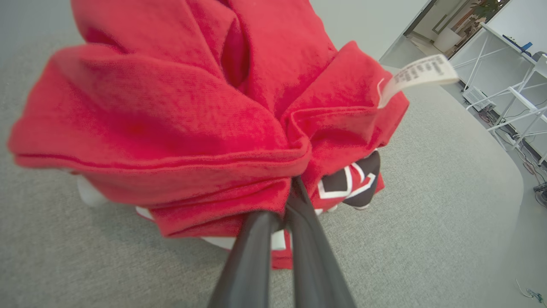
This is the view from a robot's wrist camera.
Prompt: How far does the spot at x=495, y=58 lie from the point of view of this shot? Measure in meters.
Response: 2.471 m

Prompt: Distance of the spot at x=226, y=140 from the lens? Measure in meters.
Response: 0.072 m

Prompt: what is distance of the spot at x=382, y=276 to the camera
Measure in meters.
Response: 0.171 m

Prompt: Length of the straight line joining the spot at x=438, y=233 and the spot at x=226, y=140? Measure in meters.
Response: 0.272 m

